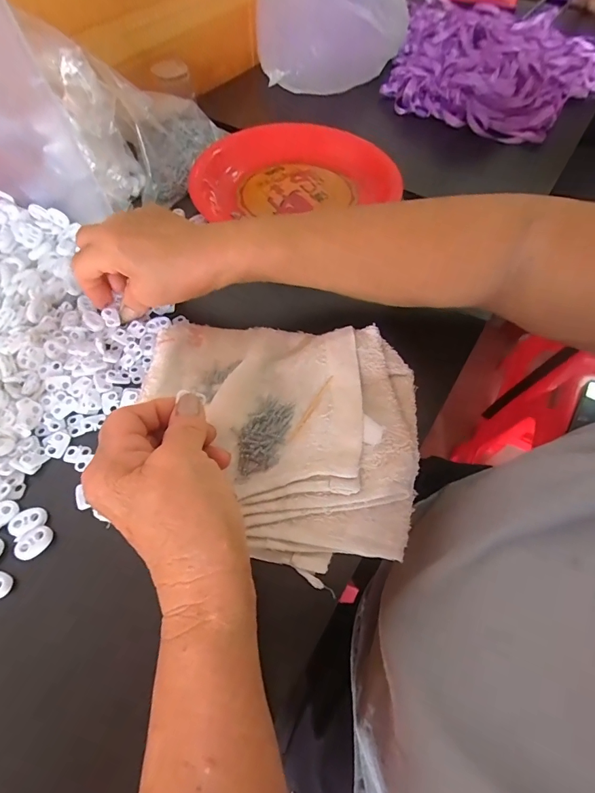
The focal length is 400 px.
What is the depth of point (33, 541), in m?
0.26
